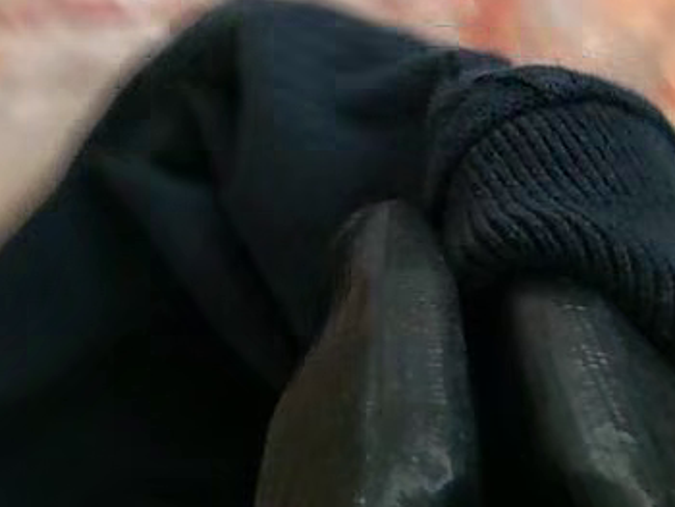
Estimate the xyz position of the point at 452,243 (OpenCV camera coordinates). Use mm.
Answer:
(11, -1, 74)

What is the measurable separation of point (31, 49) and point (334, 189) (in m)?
0.32

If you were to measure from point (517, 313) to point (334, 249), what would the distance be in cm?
2.6

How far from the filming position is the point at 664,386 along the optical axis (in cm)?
6.2

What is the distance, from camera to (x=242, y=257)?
5.20 inches

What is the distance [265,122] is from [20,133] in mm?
248

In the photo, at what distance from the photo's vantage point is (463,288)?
0.07m

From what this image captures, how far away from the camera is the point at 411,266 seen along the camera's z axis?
71 mm

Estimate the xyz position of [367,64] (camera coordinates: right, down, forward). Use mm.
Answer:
(5, -32, 129)

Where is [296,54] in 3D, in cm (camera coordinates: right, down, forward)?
(-0.7, -3.4, 13.2)

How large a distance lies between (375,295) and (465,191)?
17 mm

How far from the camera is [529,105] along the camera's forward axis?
81 millimetres

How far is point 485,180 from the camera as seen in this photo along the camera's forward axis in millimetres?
76

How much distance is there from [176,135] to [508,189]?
0.09 m

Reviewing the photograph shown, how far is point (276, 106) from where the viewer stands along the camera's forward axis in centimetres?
12.4

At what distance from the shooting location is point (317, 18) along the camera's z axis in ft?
0.47

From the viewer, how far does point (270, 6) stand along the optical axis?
0.15 m
